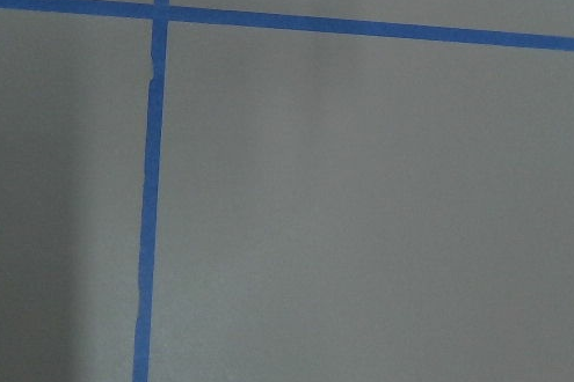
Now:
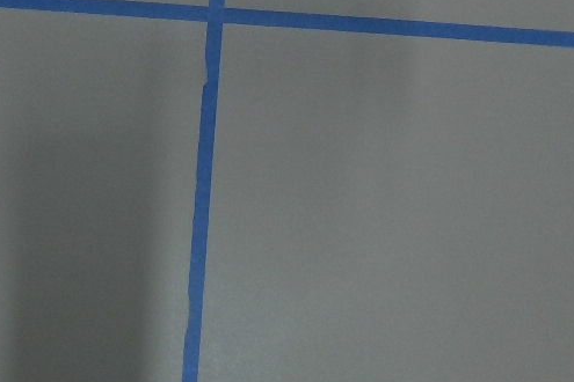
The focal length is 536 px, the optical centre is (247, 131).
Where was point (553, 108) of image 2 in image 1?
[475, 100]
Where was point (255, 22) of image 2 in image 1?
[199, 20]
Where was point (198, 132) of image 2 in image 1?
[145, 127]
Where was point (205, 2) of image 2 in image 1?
[150, 0]
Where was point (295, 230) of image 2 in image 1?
[240, 219]
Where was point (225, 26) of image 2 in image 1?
[171, 23]
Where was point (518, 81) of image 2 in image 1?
[444, 76]
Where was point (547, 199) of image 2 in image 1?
[470, 184]
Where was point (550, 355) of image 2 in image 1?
[473, 326]
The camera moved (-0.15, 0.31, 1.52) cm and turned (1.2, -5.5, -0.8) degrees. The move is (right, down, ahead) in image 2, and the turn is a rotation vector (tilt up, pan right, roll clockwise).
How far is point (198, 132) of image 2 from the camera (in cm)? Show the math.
Same point in image 1: (145, 127)
Lens distortion: small
With the camera's turn undone = (145, 127) rotated by (-1.2, 5.5, 0.8) degrees = (198, 137)
Disparity in y = 137 - 132 = 5 px, too small to triangulate
Depth by eye ≈ 34.1 cm
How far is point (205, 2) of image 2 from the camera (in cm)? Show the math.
Same point in image 1: (150, 0)
Lens distortion: small
With the camera's turn undone = (150, 0) rotated by (-1.2, 5.5, 0.8) degrees = (204, 12)
Disparity in y = 12 - 2 = 10 px
Pixels from centre = 12 - 131 = -119 px
Depth = (focal length * move down - pixels from centre * move ahead) / disparity = (536 * 0.31 - (-119) * 1.52) / 10 = (166.16 - (-180.88)) / 10 = 347.04 / 10 = 34.7 cm
